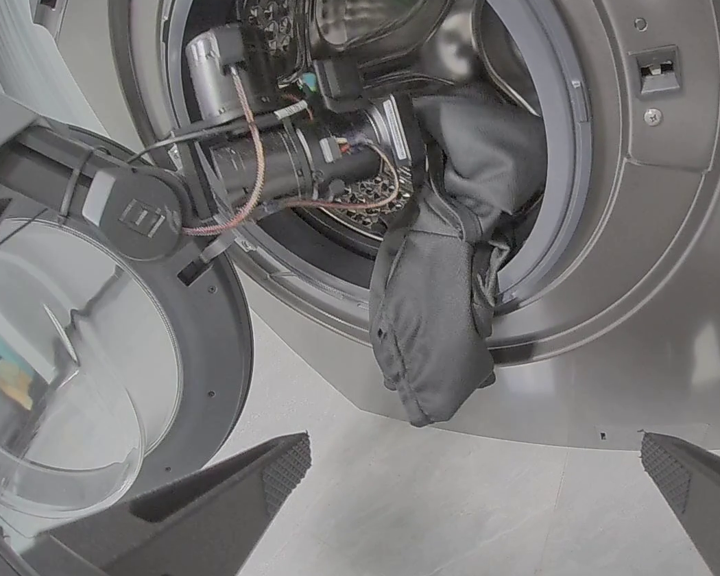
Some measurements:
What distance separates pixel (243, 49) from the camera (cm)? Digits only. 20.2
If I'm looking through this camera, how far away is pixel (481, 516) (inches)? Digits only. 16.2
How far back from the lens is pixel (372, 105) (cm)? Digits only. 24.1
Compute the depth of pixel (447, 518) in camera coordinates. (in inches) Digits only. 17.1
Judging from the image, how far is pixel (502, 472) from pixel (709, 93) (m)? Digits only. 0.492
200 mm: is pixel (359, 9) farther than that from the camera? Yes.
